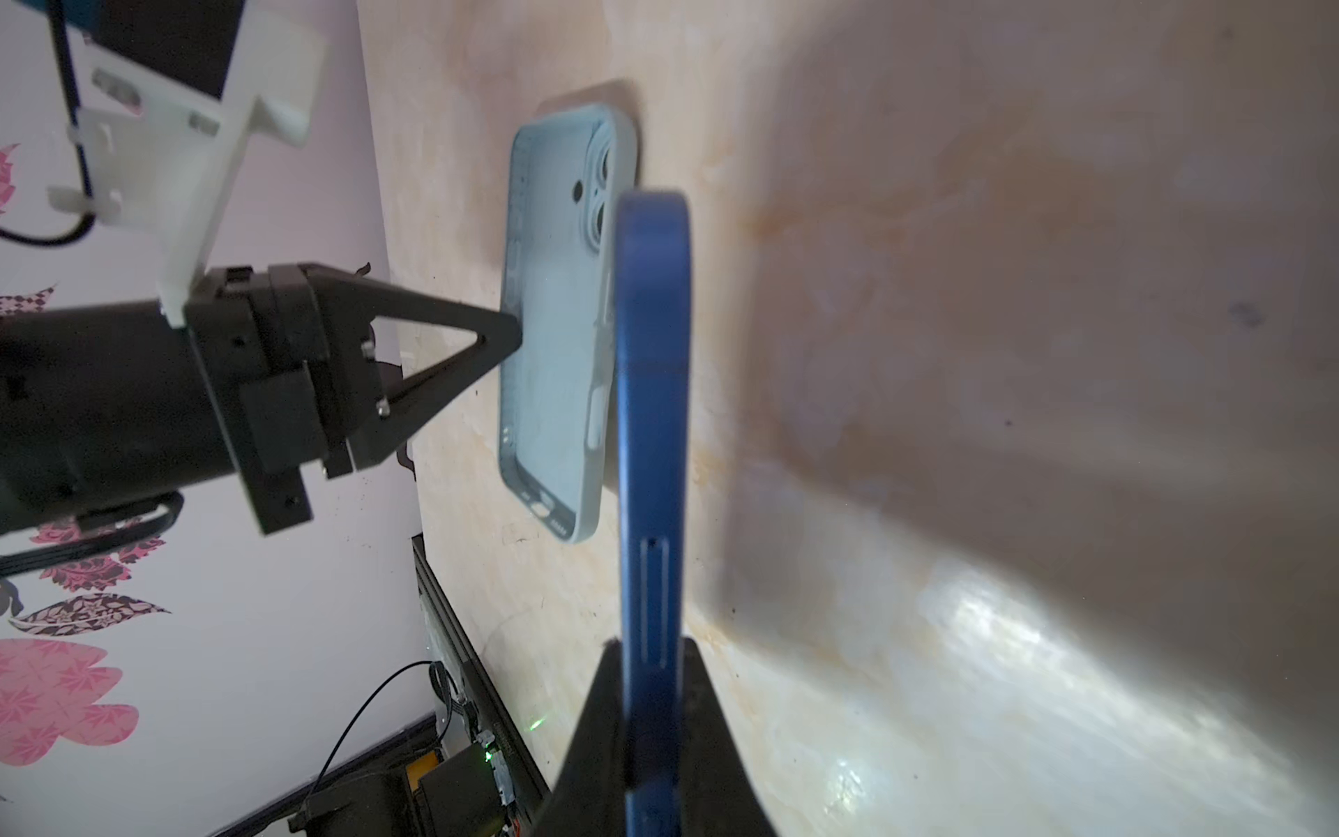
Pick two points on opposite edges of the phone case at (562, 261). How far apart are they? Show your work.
Real size ≈ 15.6 cm
Edge pixels: (535, 515), (579, 108)
Size in pixels = √((579 - 535)² + (515 - 108)²) = 409 px
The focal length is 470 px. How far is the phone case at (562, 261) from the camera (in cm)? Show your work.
Depth = focal length · real size / size in pixels = 470 · 15.6 / 409 = 17.9 cm
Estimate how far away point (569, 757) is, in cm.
6.6
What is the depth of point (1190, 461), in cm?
7.0
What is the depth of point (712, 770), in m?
0.062
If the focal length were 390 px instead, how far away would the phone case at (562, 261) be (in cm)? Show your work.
Depth = focal length · real size / size in pixels = 390 · 15.6 / 409 = 14.9 cm
